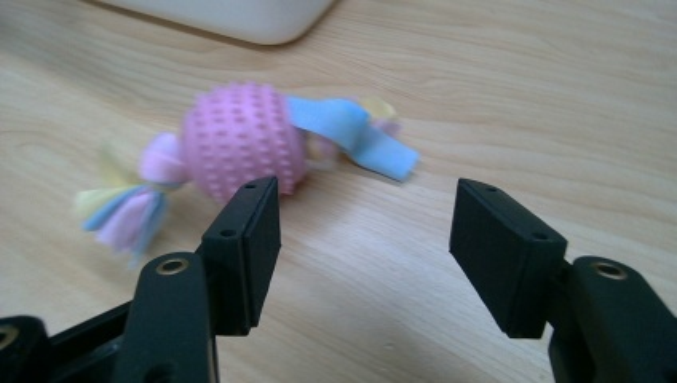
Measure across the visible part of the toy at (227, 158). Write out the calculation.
Real span ≈ 15.8 cm
Edge pixels: (77, 205), (391, 109)
Span in the image = sqrt((391 - 77)^2 + (205 - 109)^2) = 328 px
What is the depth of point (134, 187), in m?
0.14
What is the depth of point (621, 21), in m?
0.25
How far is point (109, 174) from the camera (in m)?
0.19
